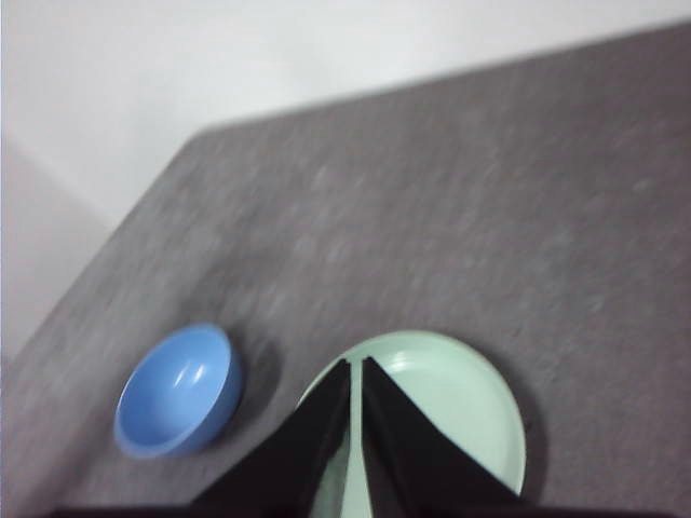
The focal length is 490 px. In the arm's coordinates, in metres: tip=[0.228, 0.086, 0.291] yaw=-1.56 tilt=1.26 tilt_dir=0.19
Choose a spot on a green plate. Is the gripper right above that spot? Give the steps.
Green plate: at (455, 405)
Spot straight below the gripper: below the picture
Error right in the picture ≈ -0.044 m
Error up in the picture ≈ 0.144 m
Picture right, in the arm's axes = (cos(yaw), sin(yaw)) = (cos(-1.56), sin(-1.56)) = (0.011, -1.000)
Picture up, in the arm's axes = (-sin(yaw), cos(yaw)) = (1.000, 0.011)
Move = error right * picture right + error up * picture up = -0.044 * (0.011, -1.000) + 0.144 * (1.000, 0.011) = (0.144, 0.046) m
Target = tip + move = (0.228, 0.086) + (0.144, 0.046) = (0.372, 0.132) m
Length of the move = sqrt(0.144^2 + 0.046^2) = 0.151 m
Lined up (within 0.02 m)? 0.151 >= 0.02, so no
